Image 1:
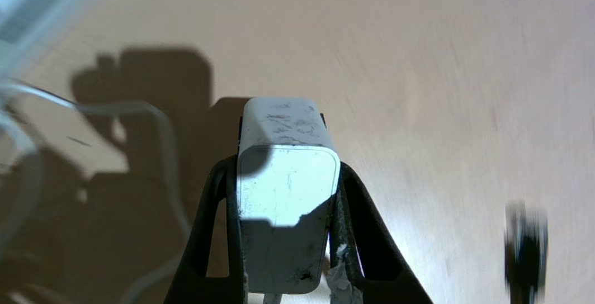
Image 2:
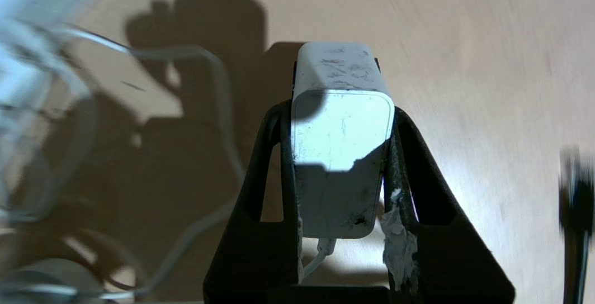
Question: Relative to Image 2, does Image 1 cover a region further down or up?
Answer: up

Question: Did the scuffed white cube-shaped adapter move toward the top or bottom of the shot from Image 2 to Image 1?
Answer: bottom

